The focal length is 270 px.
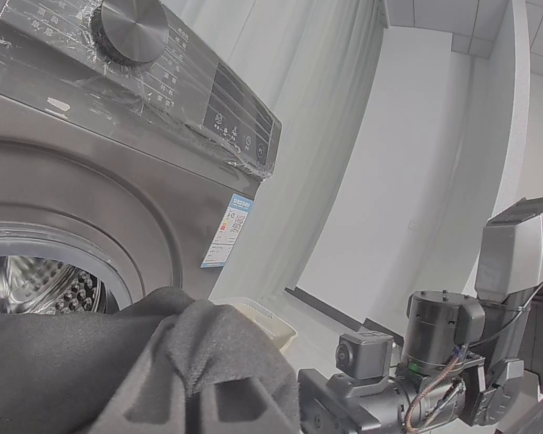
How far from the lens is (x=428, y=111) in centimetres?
238.0

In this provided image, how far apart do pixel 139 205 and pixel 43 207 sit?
90 mm

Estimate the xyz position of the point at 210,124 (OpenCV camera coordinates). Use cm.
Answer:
(-5.7, -9.0, 25.2)

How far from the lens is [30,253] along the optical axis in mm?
151

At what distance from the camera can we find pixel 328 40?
138.9 cm

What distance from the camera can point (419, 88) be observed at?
2.411m

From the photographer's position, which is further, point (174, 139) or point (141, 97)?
point (174, 139)

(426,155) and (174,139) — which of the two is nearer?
(174,139)

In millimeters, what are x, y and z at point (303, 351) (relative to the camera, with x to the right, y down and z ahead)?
(223, 803, 1630)

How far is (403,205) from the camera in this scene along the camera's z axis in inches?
94.92

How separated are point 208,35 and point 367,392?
88.0 centimetres

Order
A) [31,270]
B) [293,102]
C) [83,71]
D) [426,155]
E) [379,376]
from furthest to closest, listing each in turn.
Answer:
[426,155] → [293,102] → [31,270] → [379,376] → [83,71]

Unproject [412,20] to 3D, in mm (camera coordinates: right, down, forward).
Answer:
(1641, -1935, 2406)

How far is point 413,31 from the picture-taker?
2.464 metres

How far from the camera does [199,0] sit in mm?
617

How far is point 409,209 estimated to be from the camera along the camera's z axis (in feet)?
7.876

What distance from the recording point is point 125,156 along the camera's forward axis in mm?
189

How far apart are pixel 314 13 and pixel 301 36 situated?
20.0cm

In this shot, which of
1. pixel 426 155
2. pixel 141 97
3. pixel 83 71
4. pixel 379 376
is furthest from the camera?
pixel 426 155

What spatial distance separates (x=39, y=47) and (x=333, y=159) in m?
2.111

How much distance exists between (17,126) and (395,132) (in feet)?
9.069

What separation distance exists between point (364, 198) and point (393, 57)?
1463mm
